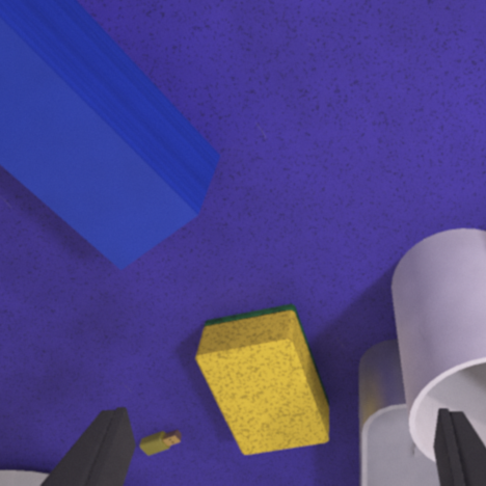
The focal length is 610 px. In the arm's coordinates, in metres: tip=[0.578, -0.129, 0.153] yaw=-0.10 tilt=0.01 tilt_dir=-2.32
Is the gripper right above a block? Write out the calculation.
Block: at (64, 114)
Going straight down, the gripper lands at: (314, 83)
Offset right in the picture ≈ -0.108 m
Offset up in the picture ≈ 0.008 m (as if seen from straight overhead; perspective puts the point's pixel below the landing spot)
Picture right, in the arm's axes = (cos(yaw), sin(yaw)) = (cos(-0.10), sin(-0.10)) = (0.995, -0.100)
Picture up, in the arm's axes = (-sin(yaw), cos(yaw)) = (0.100, 0.995)
Move = offset right × picture right + offset up × picture up = -0.108 × (0.995, -0.100) + 0.008 × (0.100, 0.995) = (-0.107, 0.019) m
New position = tip + move = (0.578, -0.129) + (-0.107, 0.019) = (0.471, -0.110) m
Length of the move = √((-0.107)² + 0.019²) = 0.109 m
Lined up (within 0.02 m)? 0.109 ≥ 0.02, so no
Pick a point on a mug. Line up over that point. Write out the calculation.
Mug: at (484, 320)
Going straight down, the gripper lands at: (314, 83)
Offset right in the picture ≈ 0.086 m
Offset up in the picture ≈ -0.093 m
Picture right, in the arm's axes = (cos(yaw), sin(yaw)) = (cos(-0.10), sin(-0.10)) = (0.995, -0.100)
Picture up, in the arm's axes = (-sin(yaw), cos(yaw)) = (0.100, 0.995)
Move = offset right × picture right + offset up × picture up = 0.086 × (0.995, -0.100) + (-0.093) × (0.100, 0.995) = (0.076, -0.101) m
New position = tip + move = (0.578, -0.129) + (0.076, -0.101) = (0.654, -0.230) m
Length of the move = √(0.076² + (-0.101)²) = 0.126 m
Lined up already (within 0.02 m)? 0.126 ≥ 0.02, so no
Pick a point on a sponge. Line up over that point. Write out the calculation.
Sponge: at (265, 379)
Going straight down, the gripper lands at: (314, 83)
Offset right in the picture ≈ -0.034 m
Offset up in the picture ≈ -0.184 m
Picture right, in the arm's axes = (cos(yaw), sin(yaw)) = (cos(-0.10), sin(-0.10)) = (0.995, -0.100)
Picture up, in the arm's axes = (-sin(yaw), cos(yaw)) = (0.100, 0.995)
Move = offset right × picture right + offset up × picture up = -0.034 × (0.995, -0.100) + (-0.184) × (0.100, 0.995) = (-0.052, -0.180) m
New position = tip + move = (0.578, -0.129) + (-0.052, -0.180) = (0.526, -0.309) m
Length of the move = √((-0.052)² + (-0.180)²) = 0.187 m
Lined up already (within 0.02 m)? 0.187 ≥ 0.02, so no
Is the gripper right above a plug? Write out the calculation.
Plug: at (160, 441)
Going straight down, the gripper lands at: (314, 83)
Offset right in the picture ≈ -0.124 m
Offset up in the picture ≈ -0.281 m
Picture right, in the arm's axes = (cos(yaw), sin(yaw)) = (cos(-0.10), sin(-0.10)) = (0.995, -0.100)
Picture up, in the arm's axes = (-sin(yaw), cos(yaw)) = (0.100, 0.995)
Move = offset right × picture right + offset up × picture up = -0.124 × (0.995, -0.100) + (-0.281) × (0.100, 0.995) = (-0.151, -0.267) m
New position = tip + move = (0.578, -0.129) + (-0.151, -0.267) = (0.427, -0.396) m
Length of the move = √((-0.151)² + (-0.267)²) = 0.307 m
Lined up (within 0.02 m)? 0.307 ≥ 0.02, so no
